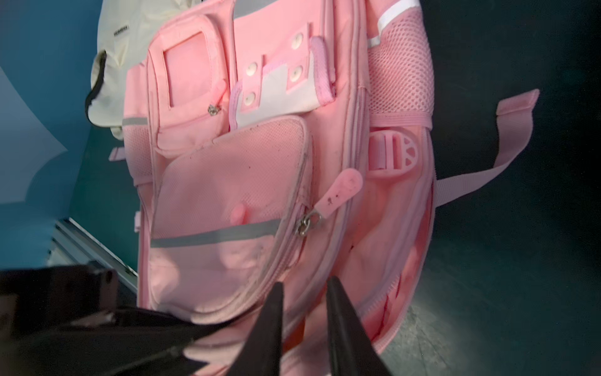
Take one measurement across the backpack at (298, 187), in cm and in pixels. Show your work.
Actual size ≈ 37.1 cm
Opposite edges: (136, 187), (479, 187)
Size in the image = 479 − 136 = 343 px
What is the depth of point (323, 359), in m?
0.09
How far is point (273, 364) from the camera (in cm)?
6.7
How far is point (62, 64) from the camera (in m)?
0.47
